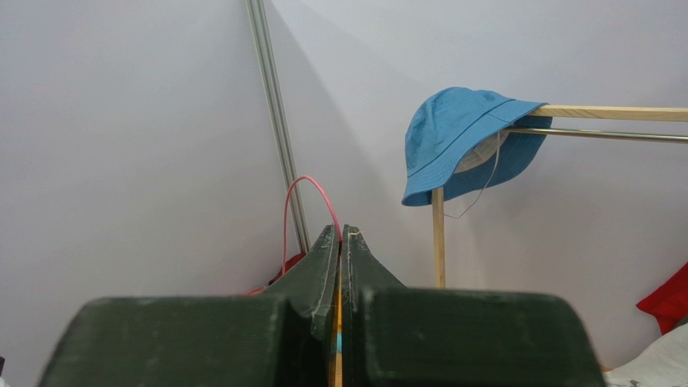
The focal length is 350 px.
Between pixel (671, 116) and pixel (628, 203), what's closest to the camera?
pixel (671, 116)
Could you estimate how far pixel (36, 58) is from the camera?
62.7 centimeters
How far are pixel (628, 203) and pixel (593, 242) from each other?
9.8 centimeters
